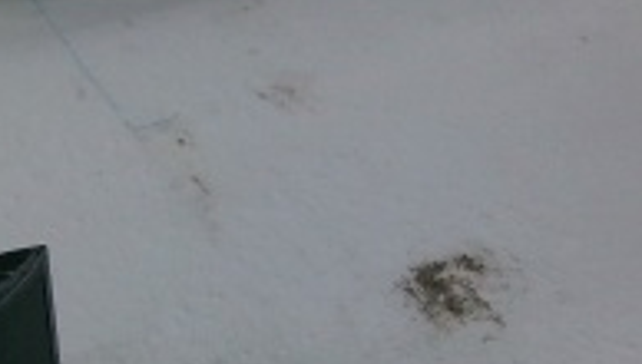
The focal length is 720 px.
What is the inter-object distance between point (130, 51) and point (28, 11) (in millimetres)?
35

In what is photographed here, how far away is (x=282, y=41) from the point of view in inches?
8.65

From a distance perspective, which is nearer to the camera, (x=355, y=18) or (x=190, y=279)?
(x=190, y=279)

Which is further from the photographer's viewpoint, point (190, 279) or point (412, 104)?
point (412, 104)

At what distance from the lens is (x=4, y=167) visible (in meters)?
0.17

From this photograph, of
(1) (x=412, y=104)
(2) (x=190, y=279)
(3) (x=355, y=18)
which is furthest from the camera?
(3) (x=355, y=18)

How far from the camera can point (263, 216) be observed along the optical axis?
0.17 meters

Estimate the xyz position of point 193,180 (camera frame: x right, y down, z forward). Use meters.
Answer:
(-0.032, 0.000, 0.177)

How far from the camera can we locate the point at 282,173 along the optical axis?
0.597 feet

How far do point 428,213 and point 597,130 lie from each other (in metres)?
0.07

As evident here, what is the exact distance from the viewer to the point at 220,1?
0.754 ft

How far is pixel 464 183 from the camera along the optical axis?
18.8 cm

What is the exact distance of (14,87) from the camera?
191mm

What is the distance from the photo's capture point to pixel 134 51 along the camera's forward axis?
0.21 meters

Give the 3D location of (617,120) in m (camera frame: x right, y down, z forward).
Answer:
(0.086, -0.017, 0.215)

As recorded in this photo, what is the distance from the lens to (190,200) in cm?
17.2

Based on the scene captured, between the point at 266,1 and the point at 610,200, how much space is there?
11.9cm

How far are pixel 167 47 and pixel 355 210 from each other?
7.7cm

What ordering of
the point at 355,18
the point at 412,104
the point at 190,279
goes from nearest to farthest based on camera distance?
the point at 190,279
the point at 412,104
the point at 355,18

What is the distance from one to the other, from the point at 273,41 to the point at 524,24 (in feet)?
0.28

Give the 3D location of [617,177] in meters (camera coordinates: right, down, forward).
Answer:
(0.079, -0.001, 0.198)

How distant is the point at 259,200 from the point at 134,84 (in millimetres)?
53

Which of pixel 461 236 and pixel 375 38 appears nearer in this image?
pixel 461 236
